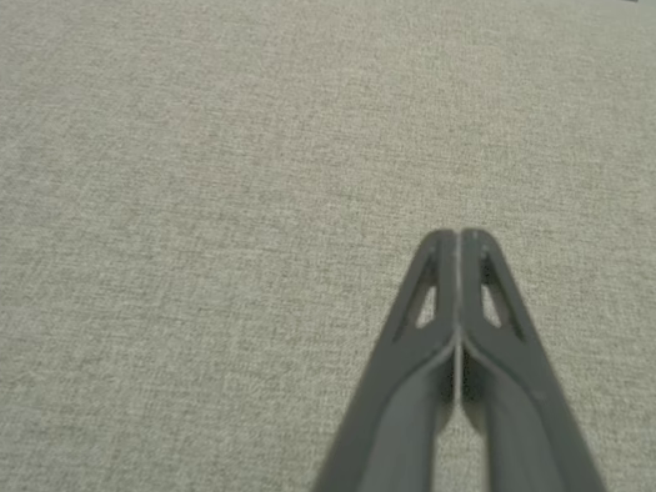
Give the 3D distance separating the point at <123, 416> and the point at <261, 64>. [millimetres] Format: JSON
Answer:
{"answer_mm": 168}
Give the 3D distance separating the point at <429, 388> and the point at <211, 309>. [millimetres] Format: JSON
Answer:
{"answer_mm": 122}
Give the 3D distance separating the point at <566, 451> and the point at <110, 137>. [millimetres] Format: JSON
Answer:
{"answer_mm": 214}
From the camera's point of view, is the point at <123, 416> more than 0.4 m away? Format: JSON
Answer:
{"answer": false}
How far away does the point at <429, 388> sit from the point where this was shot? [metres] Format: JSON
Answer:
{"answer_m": 0.075}
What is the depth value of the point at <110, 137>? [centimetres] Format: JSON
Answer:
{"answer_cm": 23.9}
